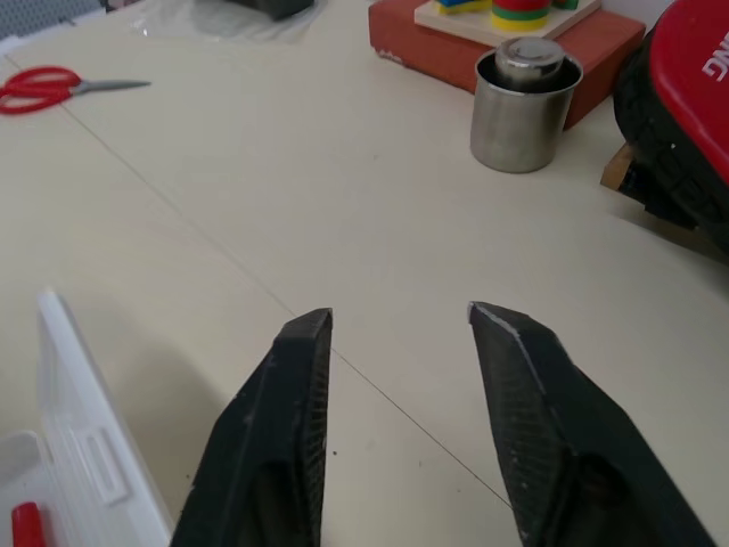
| depth of the spot at (492, 380) (cm) | 8.6 |
| the spot at (133, 205) or the spot at (228, 64) in front | spot at (133, 205) |
| the spot at (385, 390) depth (from camera) (cm) | 24.6 |
| camera range gap the spot at (273, 62) over the spot at (243, 393) (cm) | 42.6 |
| the spot at (523, 520) range from camera (cm) | 7.1 |
| range the spot at (243, 393) to the spot at (133, 205) (cm) | 33.3 |
